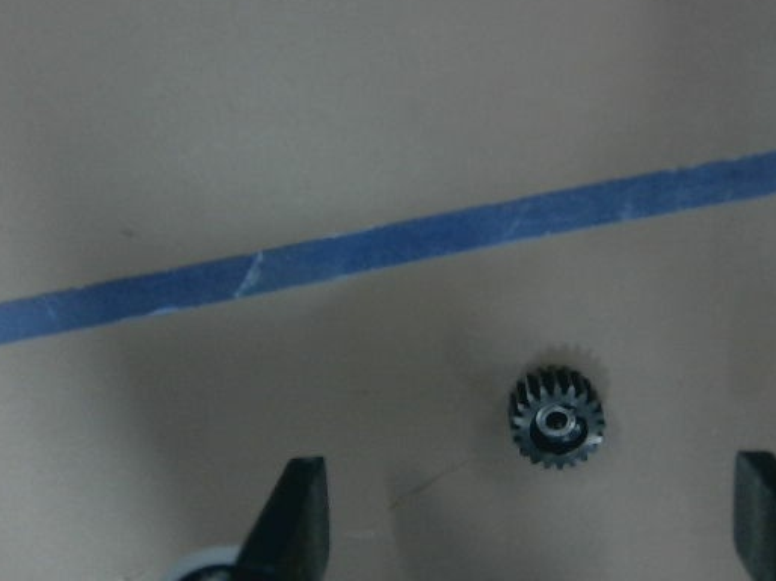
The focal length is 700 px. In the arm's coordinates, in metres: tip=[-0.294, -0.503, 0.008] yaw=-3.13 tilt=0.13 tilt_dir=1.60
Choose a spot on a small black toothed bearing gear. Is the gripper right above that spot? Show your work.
Small black toothed bearing gear: pixel (556, 418)
Going straight down, the gripper lands at: (523, 449)
Offset right in the image ≈ 0.008 m
Offset up in the image ≈ 0.008 m
Image right, in the arm's axes = (cos(yaw), sin(yaw)) = (cos(-3.13), sin(-3.13)) = (-1.000, -0.012)
Image up, in the arm's axes = (-sin(yaw), cos(yaw)) = (0.012, -1.000)
Move = offset right · image right + offset up · image up = 0.008 · (-1.000, -0.012) + 0.008 · (0.012, -1.000) = (-0.008, -0.008) m
Goal = tip + move = (-0.294, -0.503) + (-0.008, -0.008) = (-0.302, -0.511) m
Distance to move = √((-0.008)² + (-0.008)²) = 0.011 m
Lined up (within 0.02 m)? 0.011 < 0.02, so yes
